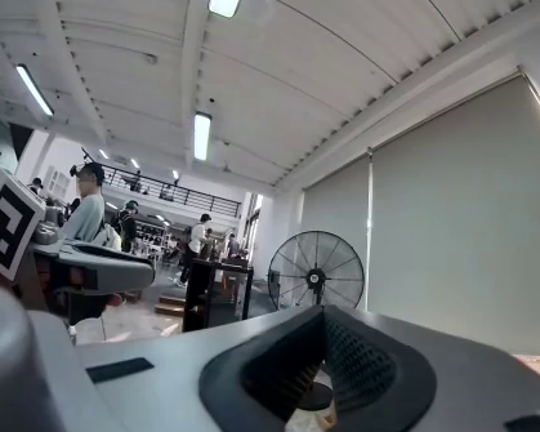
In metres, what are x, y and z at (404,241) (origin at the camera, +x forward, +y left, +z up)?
(1.418, -1.146, -0.239)

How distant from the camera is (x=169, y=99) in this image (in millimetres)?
2440

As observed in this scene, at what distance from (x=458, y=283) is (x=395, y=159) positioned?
1356 millimetres

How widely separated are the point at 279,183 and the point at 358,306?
3114mm

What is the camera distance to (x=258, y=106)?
228.8 cm

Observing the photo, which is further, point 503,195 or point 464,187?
point 464,187

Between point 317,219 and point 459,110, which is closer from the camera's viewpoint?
point 459,110

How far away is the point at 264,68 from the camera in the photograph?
68.37 inches

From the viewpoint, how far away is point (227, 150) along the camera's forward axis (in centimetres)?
347.7

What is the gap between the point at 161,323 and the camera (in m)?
2.655

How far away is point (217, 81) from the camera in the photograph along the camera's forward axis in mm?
2019

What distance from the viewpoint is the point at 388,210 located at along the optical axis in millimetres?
1658

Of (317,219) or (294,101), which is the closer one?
(294,101)

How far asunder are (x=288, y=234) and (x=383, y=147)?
2.157m

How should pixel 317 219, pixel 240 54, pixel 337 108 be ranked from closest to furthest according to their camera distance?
pixel 240 54, pixel 337 108, pixel 317 219

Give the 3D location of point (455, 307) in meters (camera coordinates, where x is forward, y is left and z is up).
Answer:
(0.864, -1.204, -0.659)

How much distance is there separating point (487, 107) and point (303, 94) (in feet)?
5.991

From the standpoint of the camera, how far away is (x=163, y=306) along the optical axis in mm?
3012

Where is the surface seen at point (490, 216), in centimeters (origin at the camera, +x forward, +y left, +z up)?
(75.3, -140.5, -1.4)

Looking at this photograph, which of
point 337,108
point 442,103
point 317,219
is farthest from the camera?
point 317,219

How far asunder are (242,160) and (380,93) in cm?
270.0

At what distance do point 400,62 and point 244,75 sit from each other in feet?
5.202

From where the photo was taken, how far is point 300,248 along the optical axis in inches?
65.32
